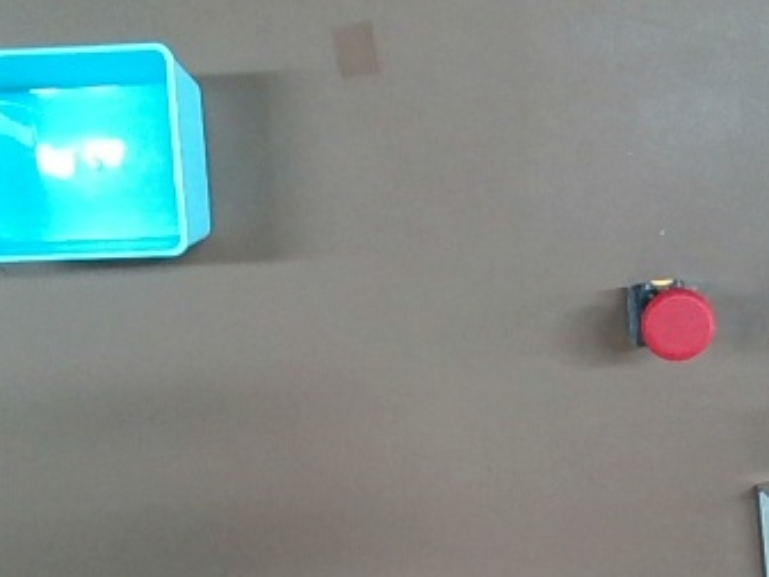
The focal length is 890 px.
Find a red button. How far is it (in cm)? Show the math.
Position in the image: (676, 327)
Edges: (642, 323), (715, 323)
Apparent size = 715 - 642 = 73 px
True size ≈ 3.9 cm
Depth = focal length · true size / apparent size = 890 · 3.9 / 73 = 47.5 cm
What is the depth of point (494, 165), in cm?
52.8
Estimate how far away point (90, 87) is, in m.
0.520
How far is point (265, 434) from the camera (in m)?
0.557
